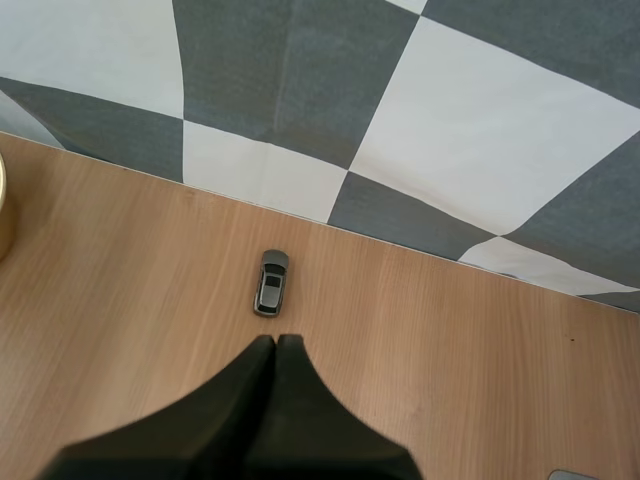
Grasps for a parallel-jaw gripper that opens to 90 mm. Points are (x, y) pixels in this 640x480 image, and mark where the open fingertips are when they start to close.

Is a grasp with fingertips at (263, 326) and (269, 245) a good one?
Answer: Yes

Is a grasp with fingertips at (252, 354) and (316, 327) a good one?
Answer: No

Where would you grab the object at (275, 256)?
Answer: [[247, 280], [294, 288]]

